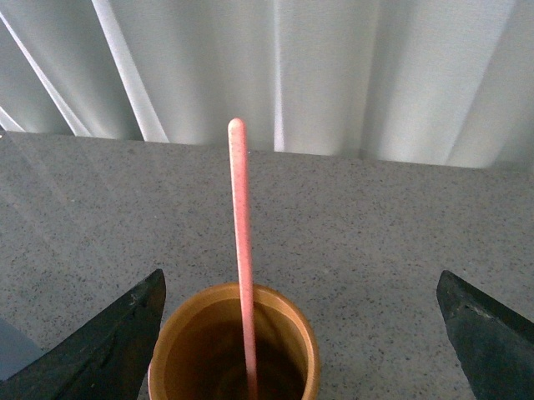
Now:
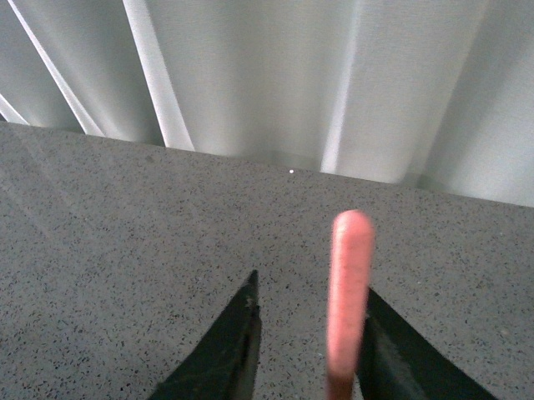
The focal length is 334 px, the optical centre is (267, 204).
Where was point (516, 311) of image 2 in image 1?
[418, 238]
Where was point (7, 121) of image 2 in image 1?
[6, 130]
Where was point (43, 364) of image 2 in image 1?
[57, 305]
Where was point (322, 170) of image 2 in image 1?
[275, 150]
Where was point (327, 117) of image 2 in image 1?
[271, 104]
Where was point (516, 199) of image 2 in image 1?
[425, 159]
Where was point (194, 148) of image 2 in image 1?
[169, 140]
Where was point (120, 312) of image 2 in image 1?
[114, 264]
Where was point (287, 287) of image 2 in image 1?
hidden
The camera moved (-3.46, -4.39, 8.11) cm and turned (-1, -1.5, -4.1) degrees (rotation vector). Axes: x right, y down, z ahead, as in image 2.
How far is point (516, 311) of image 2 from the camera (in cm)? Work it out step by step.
In image 1: (418, 238)
Lens distortion: small
With the camera's turn undone = (418, 238) rotated by (1, 1.5, 4.1) degrees = (426, 244)
Shift in x = 426 − 516 = -90 px
Pixels from centre = 426 − 267 = 159 px
Depth = (focal length × move right − pixels from centre × move ahead) / shift = (334 × (-3.46) − 159 × 8.11) / (-90) = (-1155.64 − 1289.49) / (-90) = -2445.13 / (-90) = 27.2 cm
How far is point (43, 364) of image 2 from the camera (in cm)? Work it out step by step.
In image 1: (57, 305)
Lens distortion: small
With the camera's turn undone = (57, 305) rotated by (1, 1.5, 4.1) degrees = (64, 282)
Shift in y = 282 − 364 = -82 px
Pixels from centre = 282 − 204 = 78 px
Depth = (focal length × move down − pixels from centre × move ahead) / shift = (334 × (-4.39) − 78 × 8.11) / (-82) = (-1466.26 − 632.58) / (-82) = -2098.84 / (-82) = 25.6 cm
